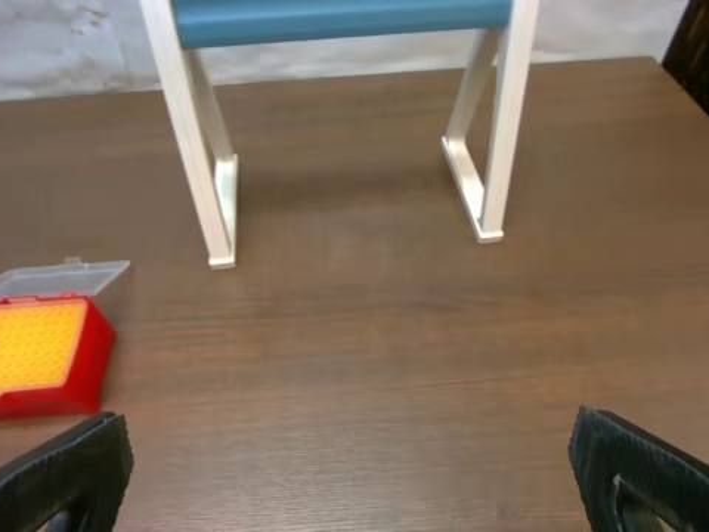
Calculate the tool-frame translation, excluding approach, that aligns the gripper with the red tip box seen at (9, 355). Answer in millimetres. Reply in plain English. Aligning the claw with the red tip box seen at (9, 355) in the end effector's frame takes 281 millimetres left and 171 millimetres down.
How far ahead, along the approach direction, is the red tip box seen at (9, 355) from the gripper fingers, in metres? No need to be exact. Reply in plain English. Along where the gripper points, the separation between its tips and the red tip box seen at (9, 355) is 0.23 metres.
